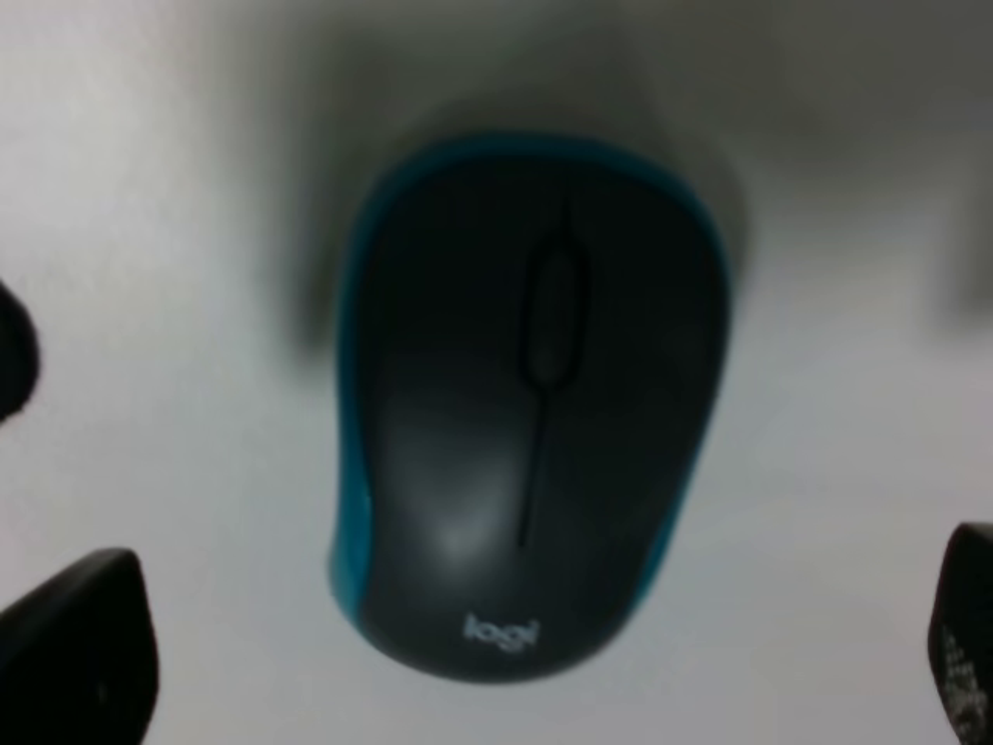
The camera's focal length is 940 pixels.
[request] For the fingers to point straight at the mouse near (x=536, y=301), how much horizontal and vertical travel is needed? In centimeters, please. Count right and up as positive.
[reply] 0.1, 3.7
[request] How far forward must the end effector still travel before its fingertips draw level with the mouse near (x=536, y=301)? In centimeters, please.
[reply] 1.7
